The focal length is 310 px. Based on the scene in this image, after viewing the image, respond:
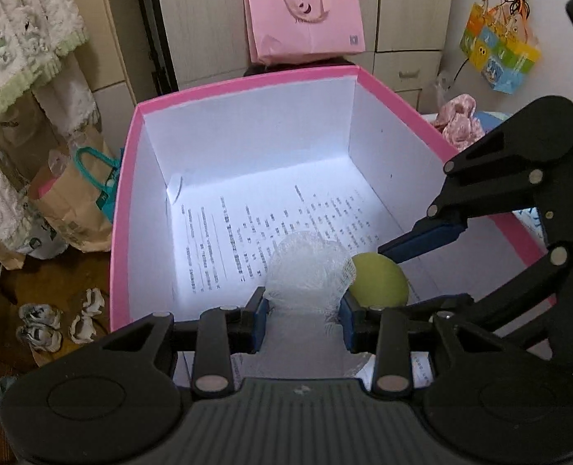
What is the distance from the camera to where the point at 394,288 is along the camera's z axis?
15.5 centimetres

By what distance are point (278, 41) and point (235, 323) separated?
79.7 cm

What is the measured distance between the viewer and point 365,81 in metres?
0.246

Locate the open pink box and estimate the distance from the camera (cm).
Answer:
(125,174), 16.9 cm

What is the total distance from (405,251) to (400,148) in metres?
0.104

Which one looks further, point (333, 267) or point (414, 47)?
point (414, 47)

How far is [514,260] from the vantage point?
0.140 metres

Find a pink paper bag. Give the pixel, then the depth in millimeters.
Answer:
(304, 13), 676 millimeters

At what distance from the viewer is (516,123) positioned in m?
0.114

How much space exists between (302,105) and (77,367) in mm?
266

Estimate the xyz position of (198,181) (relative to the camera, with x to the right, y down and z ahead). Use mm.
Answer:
(-89, -51, 300)

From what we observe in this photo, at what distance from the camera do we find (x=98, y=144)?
84.0 cm

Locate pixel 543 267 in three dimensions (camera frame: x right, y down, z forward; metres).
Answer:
(0.092, 0.014, 0.082)

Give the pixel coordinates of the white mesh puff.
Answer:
[309,275]

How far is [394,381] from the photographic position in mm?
60

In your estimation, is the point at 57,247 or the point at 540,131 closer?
the point at 540,131

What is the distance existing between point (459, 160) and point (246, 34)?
86.0 centimetres

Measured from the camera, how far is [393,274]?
0.161 metres

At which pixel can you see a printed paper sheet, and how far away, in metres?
[255,232], 0.269 metres

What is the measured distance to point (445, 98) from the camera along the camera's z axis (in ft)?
3.433

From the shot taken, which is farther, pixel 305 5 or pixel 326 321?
pixel 305 5
